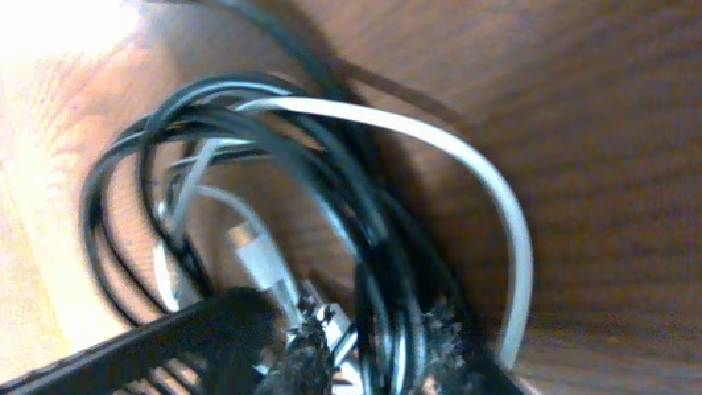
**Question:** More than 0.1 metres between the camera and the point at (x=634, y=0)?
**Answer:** no

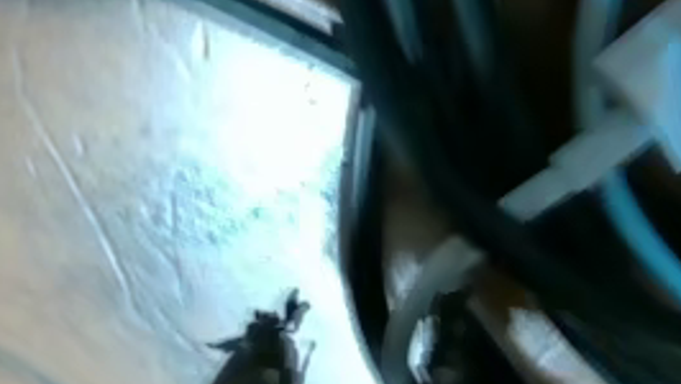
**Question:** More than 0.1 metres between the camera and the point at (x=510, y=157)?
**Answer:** no

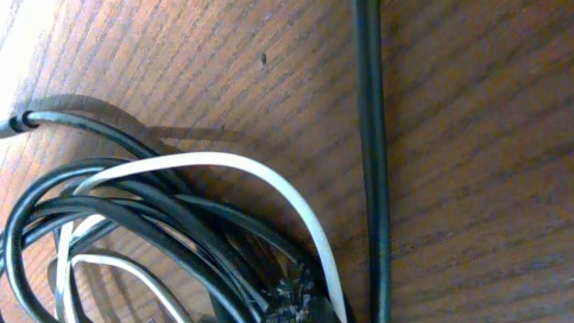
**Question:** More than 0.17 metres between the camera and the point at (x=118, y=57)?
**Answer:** no

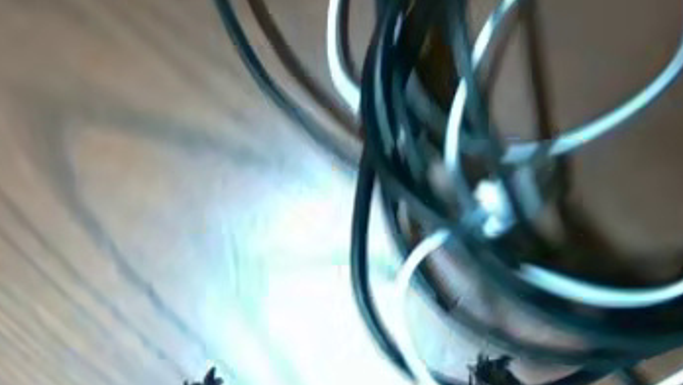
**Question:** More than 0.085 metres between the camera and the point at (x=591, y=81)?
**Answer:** yes

